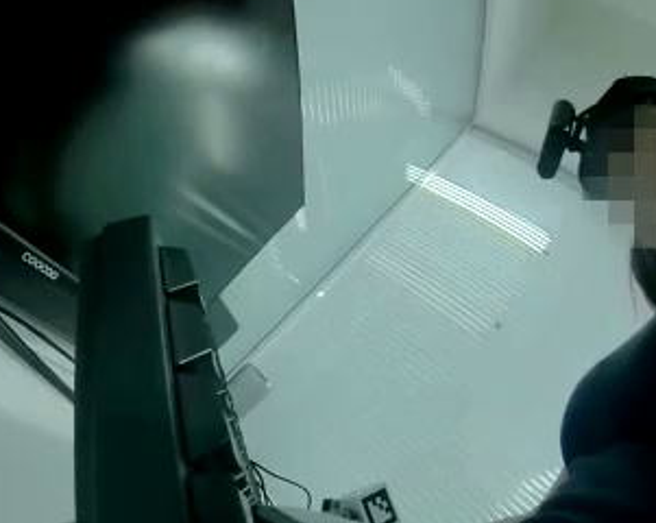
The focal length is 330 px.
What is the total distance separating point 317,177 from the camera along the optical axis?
83.1 centimetres

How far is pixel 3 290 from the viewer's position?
10.91 inches

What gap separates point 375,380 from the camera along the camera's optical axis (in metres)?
0.916

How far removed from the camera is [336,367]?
0.944m

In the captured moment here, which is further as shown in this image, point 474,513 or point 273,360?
point 273,360

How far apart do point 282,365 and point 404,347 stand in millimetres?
361

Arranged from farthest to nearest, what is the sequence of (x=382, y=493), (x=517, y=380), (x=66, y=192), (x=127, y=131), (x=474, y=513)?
1. (x=517, y=380)
2. (x=474, y=513)
3. (x=382, y=493)
4. (x=127, y=131)
5. (x=66, y=192)

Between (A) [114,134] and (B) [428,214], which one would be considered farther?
(B) [428,214]

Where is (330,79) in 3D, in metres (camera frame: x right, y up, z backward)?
(0.021, 0.381, -0.703)

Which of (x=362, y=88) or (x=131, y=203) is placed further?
(x=362, y=88)

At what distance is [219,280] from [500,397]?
821 mm

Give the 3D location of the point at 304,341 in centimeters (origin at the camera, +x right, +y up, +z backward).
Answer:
(-6.7, -24.0, -99.8)

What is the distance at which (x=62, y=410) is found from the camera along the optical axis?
9.47 inches

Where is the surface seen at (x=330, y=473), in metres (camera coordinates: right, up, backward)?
(0.037, -0.545, -0.765)

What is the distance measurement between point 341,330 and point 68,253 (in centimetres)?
85.4

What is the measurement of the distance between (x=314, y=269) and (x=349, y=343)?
247 millimetres

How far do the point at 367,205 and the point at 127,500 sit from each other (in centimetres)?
109.7

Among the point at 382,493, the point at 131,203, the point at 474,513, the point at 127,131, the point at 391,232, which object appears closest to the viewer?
the point at 127,131

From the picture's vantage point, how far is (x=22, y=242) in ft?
0.608

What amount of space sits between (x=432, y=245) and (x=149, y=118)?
1.042 meters

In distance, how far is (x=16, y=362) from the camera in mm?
226

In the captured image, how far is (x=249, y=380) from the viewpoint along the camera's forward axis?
54.5 cm

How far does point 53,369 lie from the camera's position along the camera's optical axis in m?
0.289
